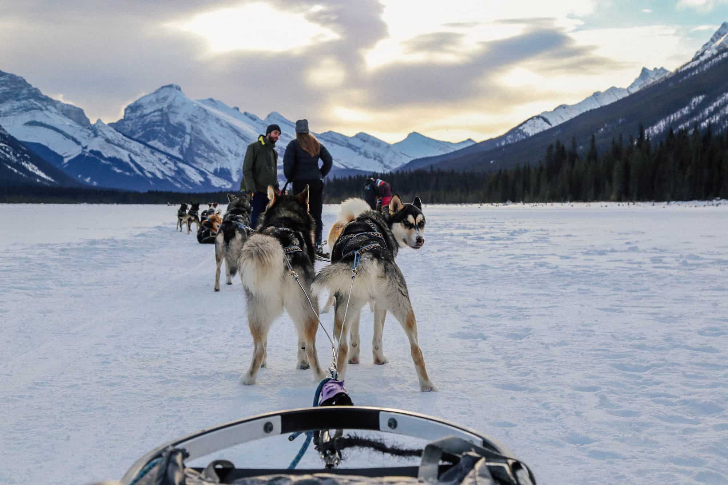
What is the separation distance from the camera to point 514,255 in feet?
44.3

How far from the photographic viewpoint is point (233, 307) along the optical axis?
772 centimetres

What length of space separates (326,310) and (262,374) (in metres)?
2.73

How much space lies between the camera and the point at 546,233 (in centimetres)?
2095

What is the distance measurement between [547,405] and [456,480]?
284 centimetres

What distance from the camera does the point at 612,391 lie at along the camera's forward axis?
4.04m

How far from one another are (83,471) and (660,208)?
194 ft

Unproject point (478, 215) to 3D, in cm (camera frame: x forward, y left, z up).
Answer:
(4369, -938, 224)

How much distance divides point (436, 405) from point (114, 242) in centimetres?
1593

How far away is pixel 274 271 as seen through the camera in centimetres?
412

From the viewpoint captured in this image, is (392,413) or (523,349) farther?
(523,349)

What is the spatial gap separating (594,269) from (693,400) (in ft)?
23.9

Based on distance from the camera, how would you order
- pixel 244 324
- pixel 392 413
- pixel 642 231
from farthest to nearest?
pixel 642 231, pixel 244 324, pixel 392 413

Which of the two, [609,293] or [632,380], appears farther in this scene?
[609,293]

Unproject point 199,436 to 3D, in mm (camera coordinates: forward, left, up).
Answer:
(1397, 431, -509)

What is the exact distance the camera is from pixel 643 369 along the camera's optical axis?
4.56m

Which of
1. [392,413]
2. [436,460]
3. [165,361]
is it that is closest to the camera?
[436,460]

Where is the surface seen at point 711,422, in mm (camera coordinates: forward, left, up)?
(3447, -2246, -1163)

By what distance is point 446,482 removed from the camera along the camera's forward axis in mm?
1258

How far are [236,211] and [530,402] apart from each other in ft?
23.1

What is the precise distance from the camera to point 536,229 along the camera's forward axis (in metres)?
23.5

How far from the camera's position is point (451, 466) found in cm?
136

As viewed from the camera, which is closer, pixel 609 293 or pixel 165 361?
pixel 165 361
